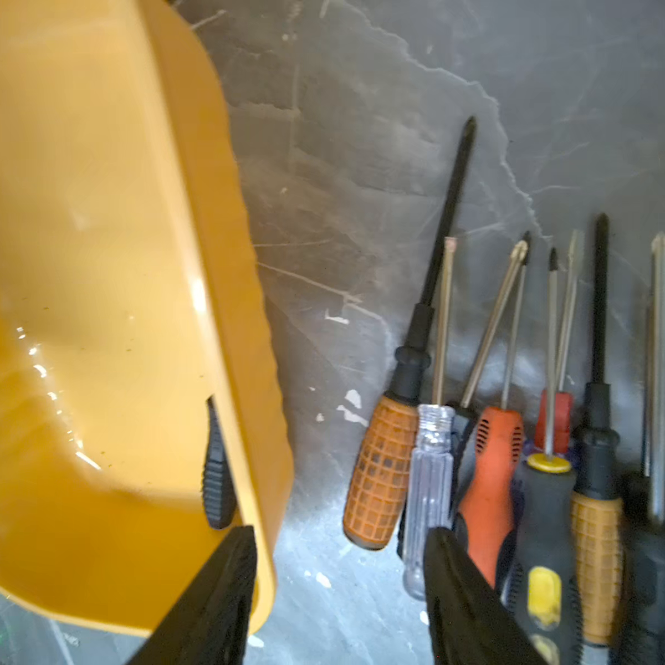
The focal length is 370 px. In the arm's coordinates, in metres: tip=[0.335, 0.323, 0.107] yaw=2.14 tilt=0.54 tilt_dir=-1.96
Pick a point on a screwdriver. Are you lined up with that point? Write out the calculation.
Screwdriver: pixel (382, 467)
Where the gripper would land: (386, 452)
Error right in the image ≈ -0.002 m
Error up in the image ≈ -0.006 m
Image right, in the arm's axes = (cos(yaw), sin(yaw)) = (cos(2.14), sin(2.14)) = (-0.539, 0.842)
Image up, in the arm's axes = (-sin(yaw), cos(yaw)) = (-0.842, -0.539)
Move = error right × image right + error up × image up = -0.002 × (-0.539, 0.842) + (-0.006) × (-0.842, -0.539) = (0.006, 0.002) m
Goal = tip + move = (0.335, 0.323) + (0.006, 0.002) = (0.341, 0.325) m
Length of the move = √(0.006² + 0.002²) = 0.006 m
Lined up (within 0.02 m)? 0.006 < 0.02, so yes
